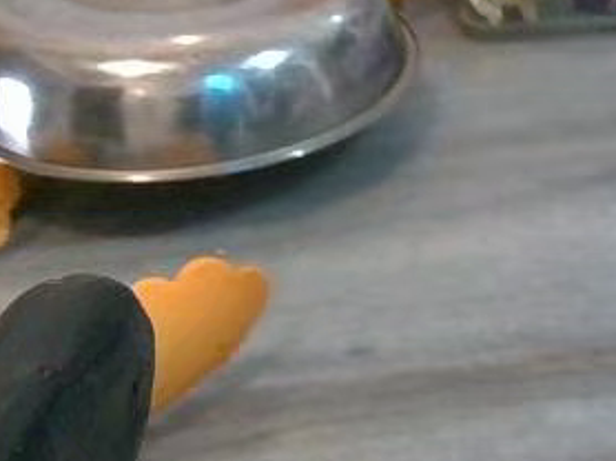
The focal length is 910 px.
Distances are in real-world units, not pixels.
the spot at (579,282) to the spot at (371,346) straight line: 58 millimeters.
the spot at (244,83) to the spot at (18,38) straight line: 69 millimeters.
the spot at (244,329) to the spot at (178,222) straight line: 78 millimeters.
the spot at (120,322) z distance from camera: 91 millimeters.
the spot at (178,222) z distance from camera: 274 millimeters.
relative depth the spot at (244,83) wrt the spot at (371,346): 47 millimeters.
